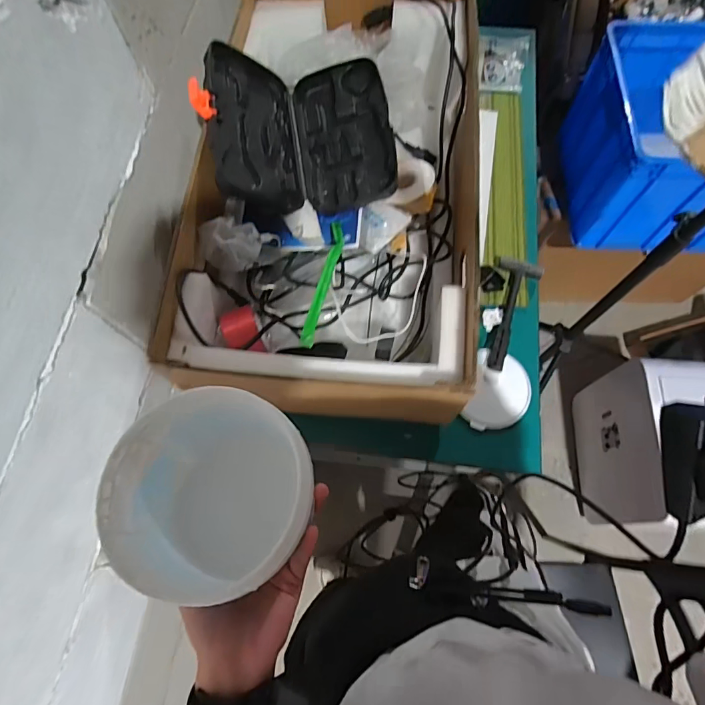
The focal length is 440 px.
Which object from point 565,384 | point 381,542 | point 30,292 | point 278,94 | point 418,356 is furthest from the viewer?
point 565,384

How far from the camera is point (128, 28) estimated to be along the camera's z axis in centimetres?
51.3

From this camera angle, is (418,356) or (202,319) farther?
(418,356)

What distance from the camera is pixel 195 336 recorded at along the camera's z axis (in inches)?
21.37

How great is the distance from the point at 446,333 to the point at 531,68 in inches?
29.76

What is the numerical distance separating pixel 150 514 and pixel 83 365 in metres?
0.272

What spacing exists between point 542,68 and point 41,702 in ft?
5.456

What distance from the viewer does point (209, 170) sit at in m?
0.605

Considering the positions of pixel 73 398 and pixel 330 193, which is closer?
pixel 73 398

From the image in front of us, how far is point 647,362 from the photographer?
109.4 cm

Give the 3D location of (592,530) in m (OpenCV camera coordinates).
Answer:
(0.672, 0.500, 1.226)

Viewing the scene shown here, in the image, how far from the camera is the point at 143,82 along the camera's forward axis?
1.792 ft

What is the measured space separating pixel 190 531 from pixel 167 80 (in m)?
0.580

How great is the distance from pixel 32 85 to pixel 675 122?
1.634 ft

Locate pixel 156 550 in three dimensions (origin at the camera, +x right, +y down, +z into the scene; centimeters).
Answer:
(-13.0, 13.1, 29.0)

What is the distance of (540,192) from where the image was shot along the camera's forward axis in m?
1.137

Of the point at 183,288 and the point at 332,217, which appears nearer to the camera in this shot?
the point at 183,288

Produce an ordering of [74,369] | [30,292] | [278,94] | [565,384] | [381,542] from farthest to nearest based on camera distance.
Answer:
[565,384] > [381,542] > [278,94] > [74,369] > [30,292]

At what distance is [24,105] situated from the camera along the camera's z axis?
385 mm

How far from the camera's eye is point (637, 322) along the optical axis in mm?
1453

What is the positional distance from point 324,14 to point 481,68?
35.7cm

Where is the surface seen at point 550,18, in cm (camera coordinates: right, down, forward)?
(53.2, -90.0, 117.8)

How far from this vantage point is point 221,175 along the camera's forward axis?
1.905ft
